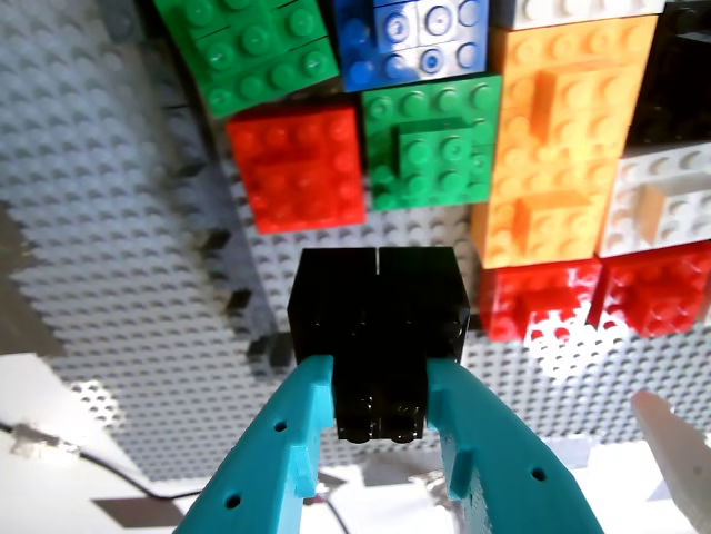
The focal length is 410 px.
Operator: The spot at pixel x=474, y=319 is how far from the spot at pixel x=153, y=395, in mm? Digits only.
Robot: 154
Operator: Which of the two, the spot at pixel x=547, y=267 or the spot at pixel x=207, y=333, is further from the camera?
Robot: spot at pixel x=207, y=333
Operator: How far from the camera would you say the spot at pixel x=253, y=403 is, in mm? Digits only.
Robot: 204
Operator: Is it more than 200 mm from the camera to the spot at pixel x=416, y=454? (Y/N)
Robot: Y
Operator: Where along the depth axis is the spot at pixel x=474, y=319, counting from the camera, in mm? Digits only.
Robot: 167
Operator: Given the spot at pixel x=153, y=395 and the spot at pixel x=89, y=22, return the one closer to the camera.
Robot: spot at pixel x=89, y=22
